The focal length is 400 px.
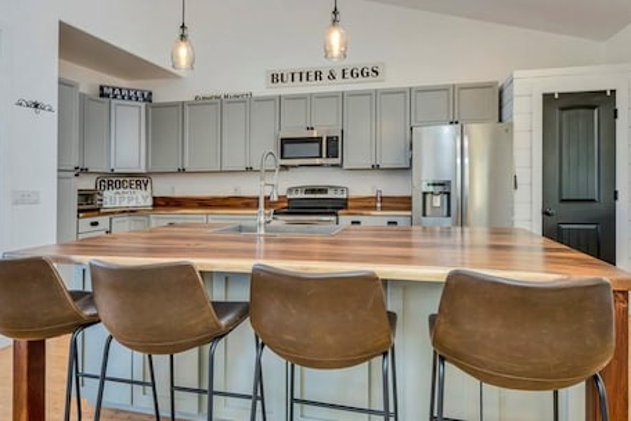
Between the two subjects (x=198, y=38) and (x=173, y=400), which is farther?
(x=198, y=38)

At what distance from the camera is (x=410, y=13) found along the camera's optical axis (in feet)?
13.7

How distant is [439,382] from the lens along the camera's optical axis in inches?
46.4

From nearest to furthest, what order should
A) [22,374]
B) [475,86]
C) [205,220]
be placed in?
[22,374], [475,86], [205,220]

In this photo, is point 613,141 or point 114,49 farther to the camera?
point 114,49

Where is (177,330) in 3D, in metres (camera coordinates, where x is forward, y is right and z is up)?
(1.34, -0.44, -0.38)

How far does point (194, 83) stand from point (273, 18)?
1.25 m

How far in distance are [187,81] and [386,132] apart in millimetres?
2584

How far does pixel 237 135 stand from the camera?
14.9ft

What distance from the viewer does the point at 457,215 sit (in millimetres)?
3459

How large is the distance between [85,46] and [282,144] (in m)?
2.09

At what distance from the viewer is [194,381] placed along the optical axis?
1.93 m

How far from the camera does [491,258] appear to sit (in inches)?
54.0

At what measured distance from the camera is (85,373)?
2.10 metres

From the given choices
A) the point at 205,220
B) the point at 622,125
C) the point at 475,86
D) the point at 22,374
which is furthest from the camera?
the point at 205,220

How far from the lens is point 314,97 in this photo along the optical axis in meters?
4.26

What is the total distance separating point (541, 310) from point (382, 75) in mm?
3755

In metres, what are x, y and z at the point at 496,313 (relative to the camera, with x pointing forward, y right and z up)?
(1.02, 0.47, -0.26)

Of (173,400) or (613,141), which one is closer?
(173,400)

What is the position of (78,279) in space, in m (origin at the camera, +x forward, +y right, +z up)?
(2.11, -1.18, -0.33)

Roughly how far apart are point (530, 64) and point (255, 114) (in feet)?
9.69

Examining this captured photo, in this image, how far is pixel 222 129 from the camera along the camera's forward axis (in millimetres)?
4590

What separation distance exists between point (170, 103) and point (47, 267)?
3673mm
